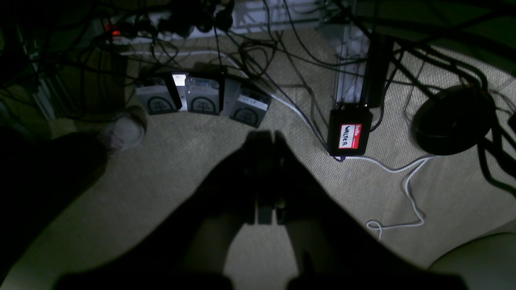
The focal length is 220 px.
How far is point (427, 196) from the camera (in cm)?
80.0
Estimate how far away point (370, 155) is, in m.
0.725
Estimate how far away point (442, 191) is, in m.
0.780
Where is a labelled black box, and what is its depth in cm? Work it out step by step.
Position in the image: (349, 134)
Opposite edges: (328, 131), (369, 131)
Apparent size = 369 - 328 = 41 px
Physical size ≈ 10.5 cm
Distance from the camera = focal length × physical size / apparent size = 220 × 10.5 / 41 = 56.3 cm
